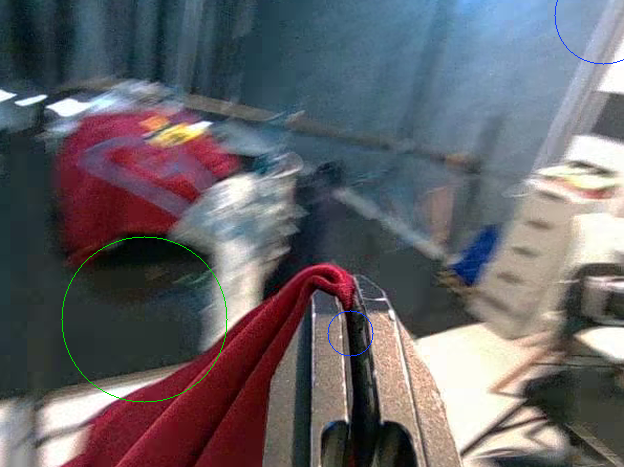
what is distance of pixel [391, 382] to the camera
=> 7.2 cm
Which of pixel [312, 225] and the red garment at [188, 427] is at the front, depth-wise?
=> the red garment at [188, 427]
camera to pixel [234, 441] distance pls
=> 11.0 cm
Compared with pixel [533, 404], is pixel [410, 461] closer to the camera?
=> yes
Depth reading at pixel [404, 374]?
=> 7.4 cm
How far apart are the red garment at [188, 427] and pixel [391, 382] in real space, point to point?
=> 7.6 cm
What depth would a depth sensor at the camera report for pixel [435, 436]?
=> 6.5 cm
